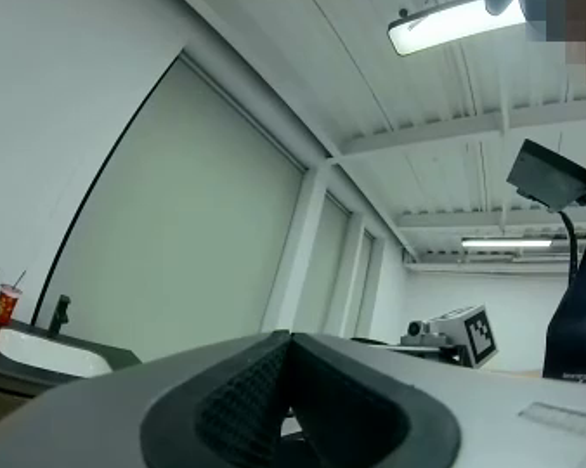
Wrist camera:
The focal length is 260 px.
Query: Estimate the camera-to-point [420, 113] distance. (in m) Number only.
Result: 1.86
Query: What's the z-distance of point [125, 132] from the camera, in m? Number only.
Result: 1.24
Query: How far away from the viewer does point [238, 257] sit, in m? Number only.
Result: 1.88
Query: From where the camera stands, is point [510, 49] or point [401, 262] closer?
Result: point [510, 49]
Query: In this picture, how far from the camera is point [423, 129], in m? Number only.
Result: 1.92
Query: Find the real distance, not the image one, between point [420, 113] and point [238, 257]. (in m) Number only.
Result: 1.82
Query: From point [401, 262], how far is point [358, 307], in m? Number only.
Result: 1.34
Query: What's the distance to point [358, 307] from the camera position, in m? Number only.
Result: 3.46
